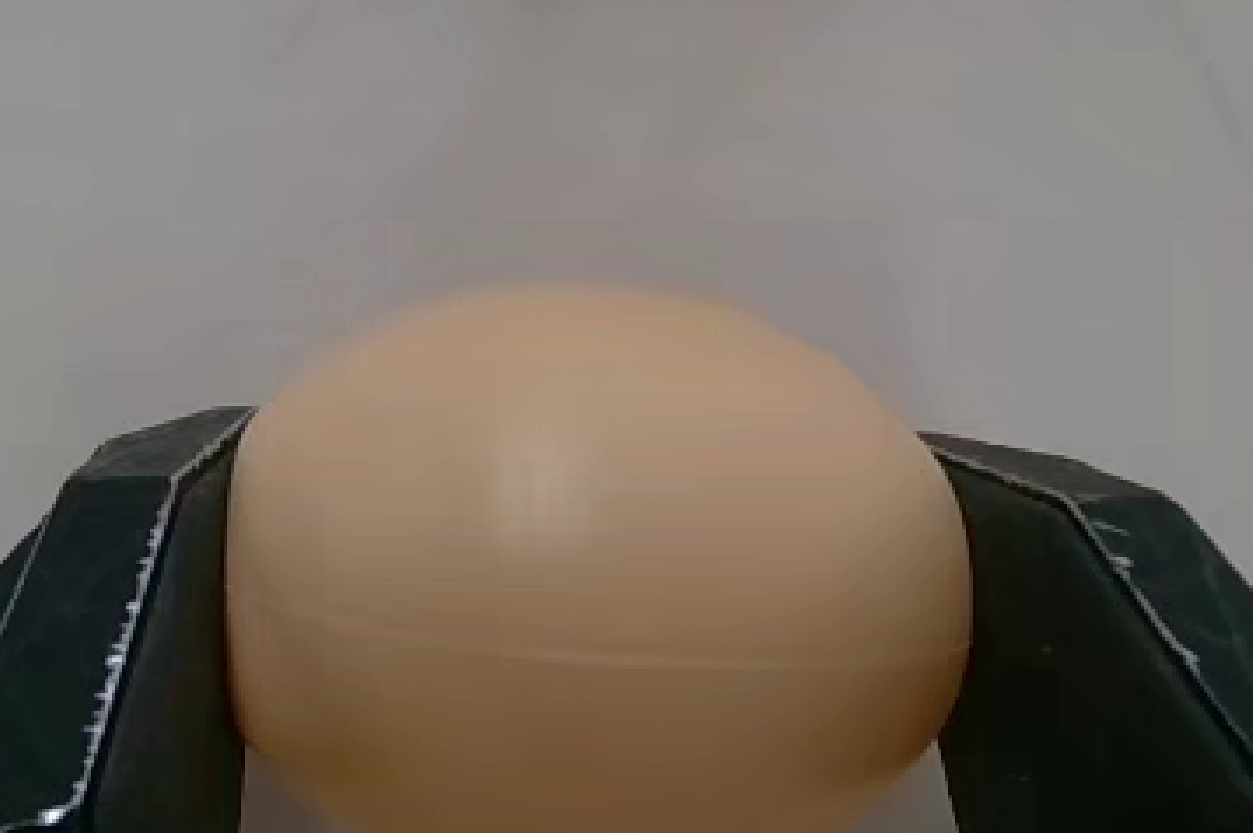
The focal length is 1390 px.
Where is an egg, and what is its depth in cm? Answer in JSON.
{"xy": [596, 572], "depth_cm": 7.4}
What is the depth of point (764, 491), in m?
0.077
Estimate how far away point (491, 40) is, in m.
0.126
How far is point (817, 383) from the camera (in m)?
0.084
